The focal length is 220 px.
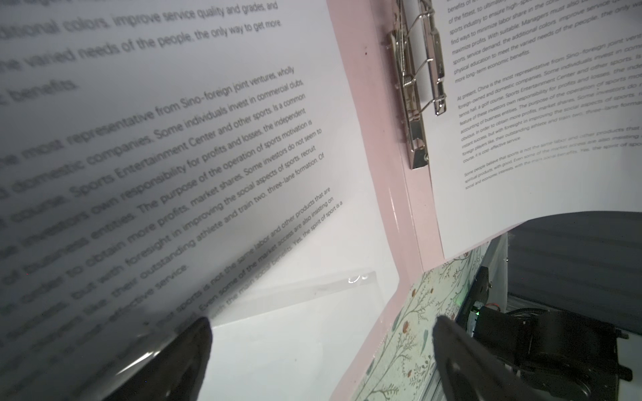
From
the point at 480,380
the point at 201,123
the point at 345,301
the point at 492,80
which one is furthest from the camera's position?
the point at 492,80

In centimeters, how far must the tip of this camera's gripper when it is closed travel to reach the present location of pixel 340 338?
7.4

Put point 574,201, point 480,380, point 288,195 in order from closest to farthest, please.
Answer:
1. point 480,380
2. point 288,195
3. point 574,201

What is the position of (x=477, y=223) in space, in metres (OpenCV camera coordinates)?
(0.158, 0.021, 0.226)

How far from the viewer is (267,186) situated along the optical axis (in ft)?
0.362

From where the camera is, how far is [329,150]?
0.135 metres

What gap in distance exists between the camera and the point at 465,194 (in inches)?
8.37

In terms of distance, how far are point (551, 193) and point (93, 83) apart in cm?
33.5

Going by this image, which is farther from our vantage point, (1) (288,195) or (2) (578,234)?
(2) (578,234)

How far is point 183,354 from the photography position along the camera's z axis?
7.6 centimetres

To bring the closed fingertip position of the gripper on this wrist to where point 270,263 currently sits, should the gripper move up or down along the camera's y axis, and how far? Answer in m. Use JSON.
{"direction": "up", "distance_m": 0.020}

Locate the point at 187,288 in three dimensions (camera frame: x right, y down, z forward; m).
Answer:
(-0.054, 0.033, 0.091)

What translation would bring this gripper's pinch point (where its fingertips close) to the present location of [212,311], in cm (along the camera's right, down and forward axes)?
(-4.6, -0.6, 0.4)

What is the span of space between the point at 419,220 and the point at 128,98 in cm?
21.4

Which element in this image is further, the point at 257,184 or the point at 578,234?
the point at 578,234

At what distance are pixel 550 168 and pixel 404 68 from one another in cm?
17.8

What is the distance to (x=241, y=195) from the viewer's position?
0.102 m

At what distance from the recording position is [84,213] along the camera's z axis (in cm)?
6.9

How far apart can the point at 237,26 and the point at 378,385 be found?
0.261m

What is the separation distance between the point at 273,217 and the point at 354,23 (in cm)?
12.2

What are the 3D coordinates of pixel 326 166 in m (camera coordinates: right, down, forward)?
(0.003, -0.019, 0.135)

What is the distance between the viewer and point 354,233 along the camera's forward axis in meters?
0.157

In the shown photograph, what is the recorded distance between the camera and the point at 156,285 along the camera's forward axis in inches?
3.28

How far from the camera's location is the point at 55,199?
2.57 inches

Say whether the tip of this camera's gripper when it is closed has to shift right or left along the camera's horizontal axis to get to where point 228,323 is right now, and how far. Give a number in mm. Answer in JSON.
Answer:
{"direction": "left", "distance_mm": 42}

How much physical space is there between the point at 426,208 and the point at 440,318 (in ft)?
0.438

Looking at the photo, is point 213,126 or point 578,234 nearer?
point 213,126
